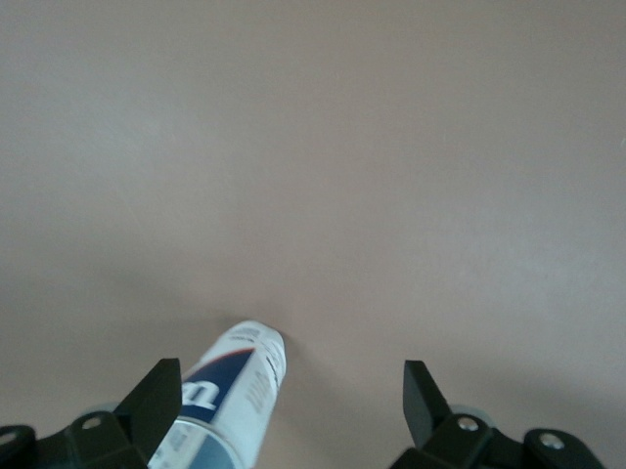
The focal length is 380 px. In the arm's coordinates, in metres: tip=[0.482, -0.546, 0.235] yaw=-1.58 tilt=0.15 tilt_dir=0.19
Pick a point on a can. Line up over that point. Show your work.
Can: at (231, 386)
Spot straight below the gripper: (313, 309)
Error right in the image ≈ -0.052 m
Error up in the image ≈ -0.033 m
Image right, in the arm's axes = (cos(yaw), sin(yaw)) = (cos(-1.58), sin(-1.58)) = (-0.009, -1.000)
Image up, in the arm's axes = (-sin(yaw), cos(yaw)) = (1.000, -0.009)
Move = error right · image right + error up · image up = -0.052 · (-0.009, -1.000) + (-0.033) · (1.000, -0.009) = (-0.033, 0.052) m
Target = tip + move = (0.482, -0.546) + (-0.033, 0.052) = (0.449, -0.494) m
Distance to move = √((-0.033)² + 0.052²) = 0.062 m
Lined up already (within 0.02 m)? 0.062 ≥ 0.02, so no
